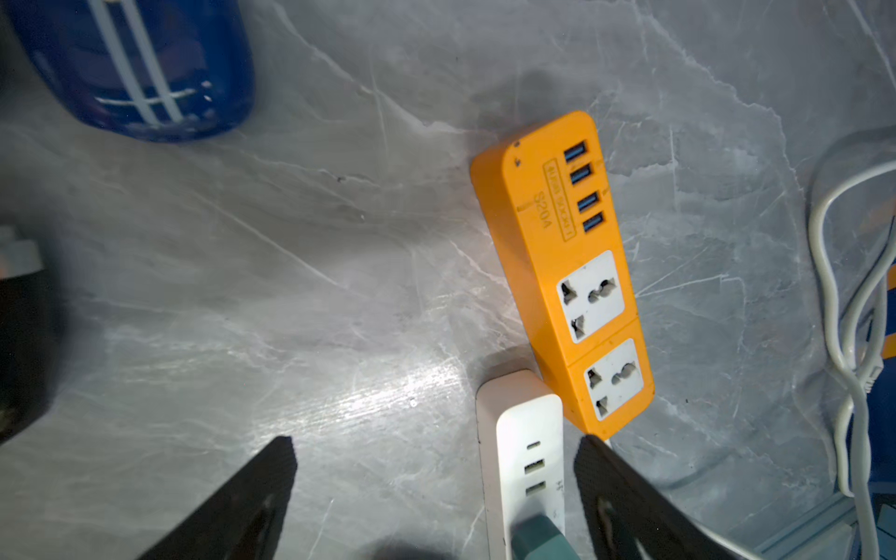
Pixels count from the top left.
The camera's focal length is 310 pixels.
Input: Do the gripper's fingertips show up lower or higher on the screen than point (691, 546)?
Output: higher
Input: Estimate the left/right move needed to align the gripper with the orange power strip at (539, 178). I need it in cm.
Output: right by 4.3cm
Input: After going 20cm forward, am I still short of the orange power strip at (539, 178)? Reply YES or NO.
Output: NO
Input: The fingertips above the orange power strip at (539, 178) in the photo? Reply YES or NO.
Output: NO
